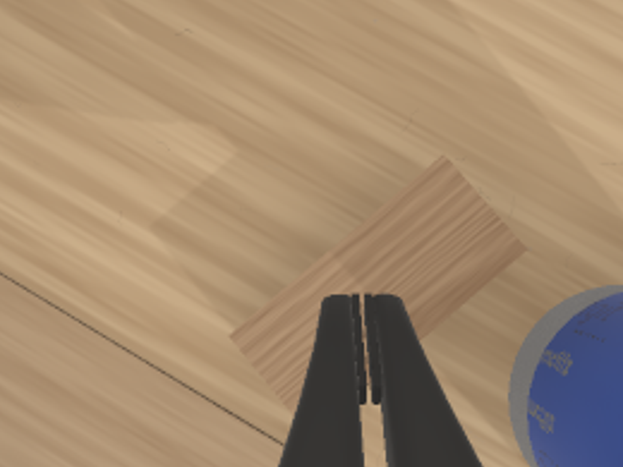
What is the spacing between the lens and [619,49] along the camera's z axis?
0.493 feet

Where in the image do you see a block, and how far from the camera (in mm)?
(386,255), 131 mm

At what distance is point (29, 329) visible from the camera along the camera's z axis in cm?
15.2

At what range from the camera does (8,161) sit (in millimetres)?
156

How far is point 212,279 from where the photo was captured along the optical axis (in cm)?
15.3

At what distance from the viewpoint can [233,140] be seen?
0.504 ft

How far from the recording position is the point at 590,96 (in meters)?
0.15

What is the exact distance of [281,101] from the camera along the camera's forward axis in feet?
0.50

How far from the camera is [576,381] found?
11.3 cm
